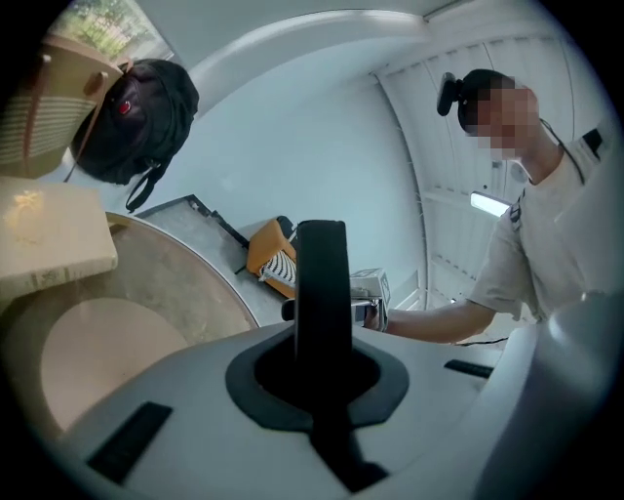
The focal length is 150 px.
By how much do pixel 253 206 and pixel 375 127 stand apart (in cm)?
197.8

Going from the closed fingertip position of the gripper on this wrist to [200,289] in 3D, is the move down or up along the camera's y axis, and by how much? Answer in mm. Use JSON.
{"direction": "down", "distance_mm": 78}

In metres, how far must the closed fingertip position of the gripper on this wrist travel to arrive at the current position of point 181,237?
1.30

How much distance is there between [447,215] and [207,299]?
11.546 ft

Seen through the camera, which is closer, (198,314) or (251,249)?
(198,314)

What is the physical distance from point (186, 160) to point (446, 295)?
634.3 cm

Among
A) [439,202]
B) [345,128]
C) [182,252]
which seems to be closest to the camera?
[182,252]

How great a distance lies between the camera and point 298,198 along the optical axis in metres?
1.77

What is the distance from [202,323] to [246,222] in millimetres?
1476

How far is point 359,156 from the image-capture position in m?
1.75

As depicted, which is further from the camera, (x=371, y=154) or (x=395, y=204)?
(x=395, y=204)

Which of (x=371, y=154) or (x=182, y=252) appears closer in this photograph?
(x=182, y=252)

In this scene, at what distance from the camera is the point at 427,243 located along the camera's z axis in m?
2.97

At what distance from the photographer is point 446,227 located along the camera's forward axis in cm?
238.3

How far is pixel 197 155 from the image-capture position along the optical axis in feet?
3.78

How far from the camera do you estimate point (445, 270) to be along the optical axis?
119.00 inches

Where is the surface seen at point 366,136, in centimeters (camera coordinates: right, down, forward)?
(73.7, -150.5, 164.8)

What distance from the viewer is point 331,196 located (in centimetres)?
189.1

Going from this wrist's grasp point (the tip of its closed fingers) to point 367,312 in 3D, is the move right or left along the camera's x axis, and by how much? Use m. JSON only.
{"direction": "right", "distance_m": 0.076}

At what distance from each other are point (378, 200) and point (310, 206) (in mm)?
1141

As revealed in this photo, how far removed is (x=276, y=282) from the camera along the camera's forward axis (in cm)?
138.2

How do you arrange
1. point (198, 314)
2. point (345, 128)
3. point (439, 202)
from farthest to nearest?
point (439, 202) > point (345, 128) > point (198, 314)

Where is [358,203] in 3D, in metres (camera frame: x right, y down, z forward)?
(0.691, -0.651, 2.073)

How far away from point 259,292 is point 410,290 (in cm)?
452.5

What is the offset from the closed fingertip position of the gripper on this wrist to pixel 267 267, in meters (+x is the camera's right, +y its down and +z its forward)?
(-0.386, 0.114, 1.129)

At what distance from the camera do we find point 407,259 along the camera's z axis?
3.15m

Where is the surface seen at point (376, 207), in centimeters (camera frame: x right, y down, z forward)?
(104.9, -64.6, 221.2)
